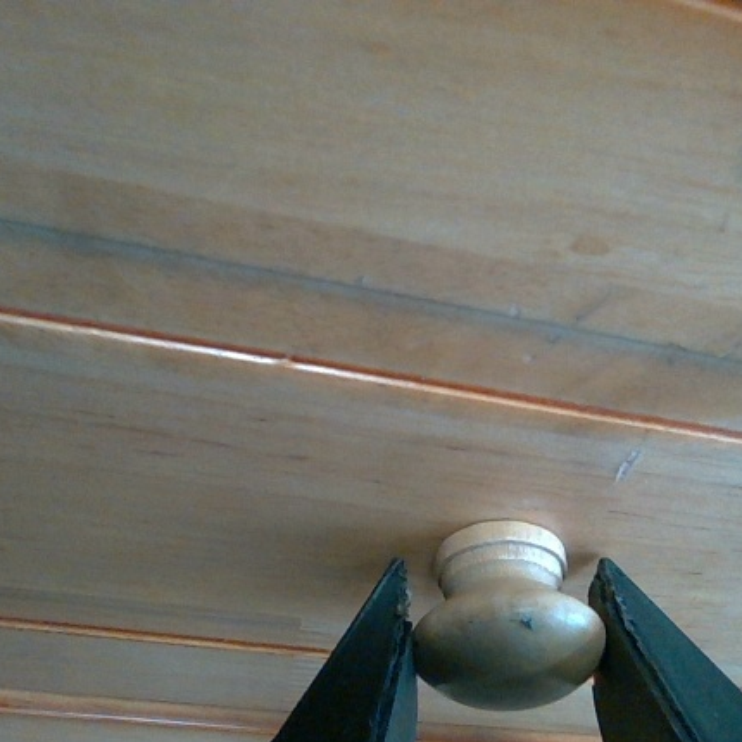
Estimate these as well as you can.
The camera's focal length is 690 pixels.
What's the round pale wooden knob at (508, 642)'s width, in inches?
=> Just about 0.8 inches.
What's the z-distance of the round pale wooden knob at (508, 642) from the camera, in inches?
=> Around 3.2 inches.
